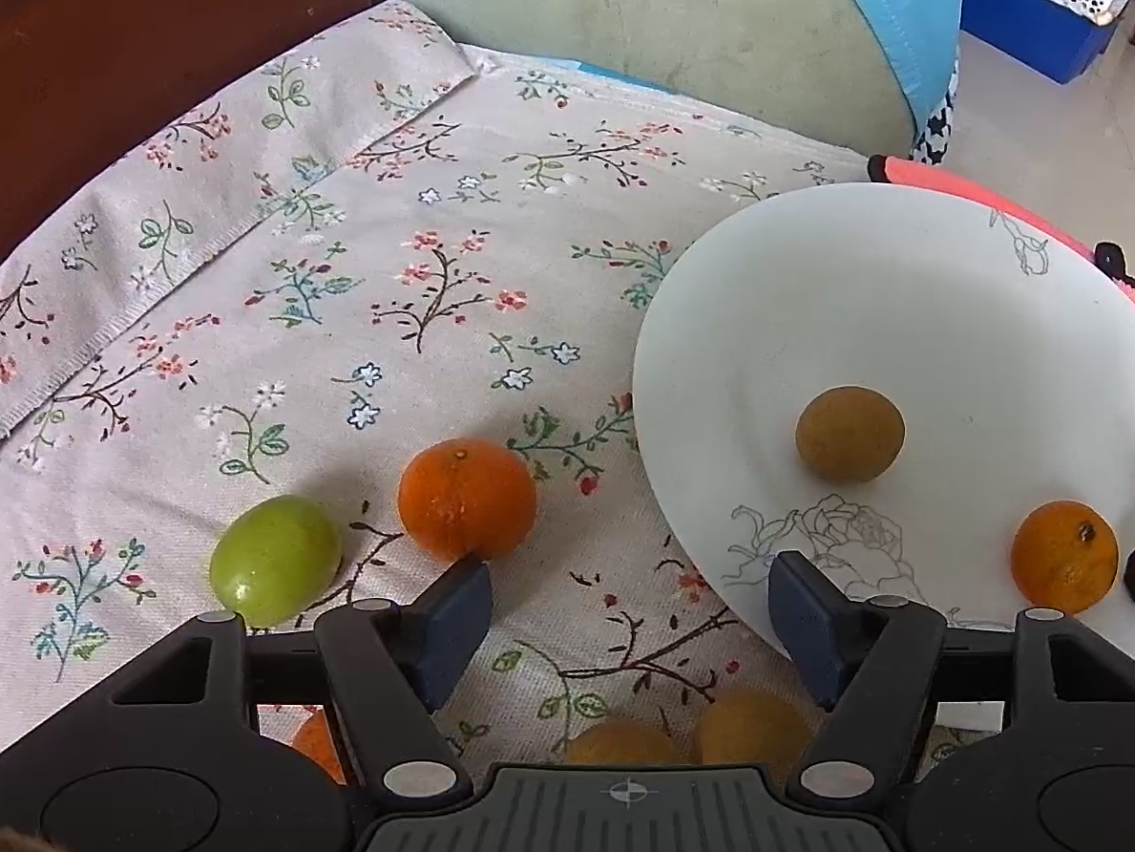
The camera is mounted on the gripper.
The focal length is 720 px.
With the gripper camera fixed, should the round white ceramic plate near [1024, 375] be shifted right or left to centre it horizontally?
left

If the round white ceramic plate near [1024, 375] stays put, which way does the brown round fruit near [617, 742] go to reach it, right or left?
right

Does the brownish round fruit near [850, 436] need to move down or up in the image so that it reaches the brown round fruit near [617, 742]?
down

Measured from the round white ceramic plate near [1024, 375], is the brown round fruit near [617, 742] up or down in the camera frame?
down

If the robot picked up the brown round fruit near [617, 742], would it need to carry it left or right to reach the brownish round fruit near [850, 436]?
right

